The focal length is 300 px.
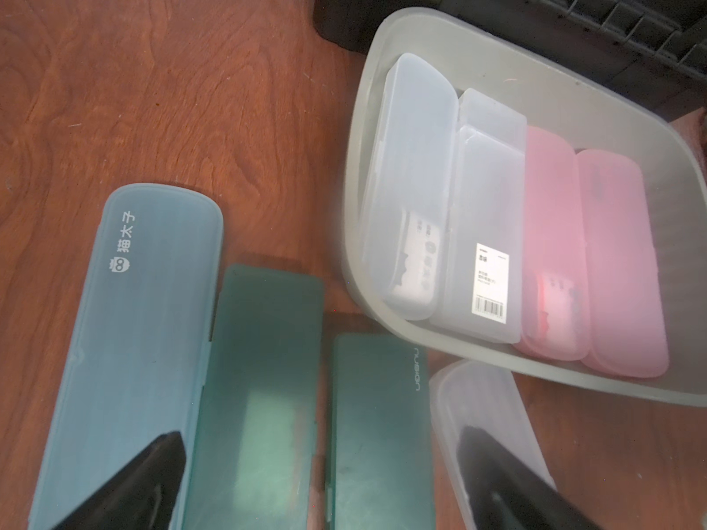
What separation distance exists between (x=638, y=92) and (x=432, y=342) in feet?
1.064

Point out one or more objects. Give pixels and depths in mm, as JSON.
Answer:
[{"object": "dark green case", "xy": [379, 436], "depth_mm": 193}, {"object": "blue case", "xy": [145, 321], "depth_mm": 170}]

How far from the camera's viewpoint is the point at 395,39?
0.246 metres

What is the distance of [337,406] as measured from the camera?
0.621 feet

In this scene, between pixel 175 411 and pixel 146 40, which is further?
pixel 146 40

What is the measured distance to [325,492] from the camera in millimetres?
182

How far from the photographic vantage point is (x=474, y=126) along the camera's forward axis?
0.289 m

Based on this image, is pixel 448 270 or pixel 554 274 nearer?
pixel 448 270

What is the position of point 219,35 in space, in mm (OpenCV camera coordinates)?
(-119, -190, 257)

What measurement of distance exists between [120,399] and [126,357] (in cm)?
2.2

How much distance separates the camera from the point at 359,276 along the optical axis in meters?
0.176

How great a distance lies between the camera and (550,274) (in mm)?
282

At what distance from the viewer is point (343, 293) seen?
236mm

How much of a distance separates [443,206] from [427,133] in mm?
62

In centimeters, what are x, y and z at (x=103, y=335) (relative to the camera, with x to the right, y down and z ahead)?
(-14.8, 3.9, 16.0)

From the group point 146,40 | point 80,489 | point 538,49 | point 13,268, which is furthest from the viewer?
point 538,49

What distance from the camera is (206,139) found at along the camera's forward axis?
22.9cm

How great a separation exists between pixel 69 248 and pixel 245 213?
11.7cm
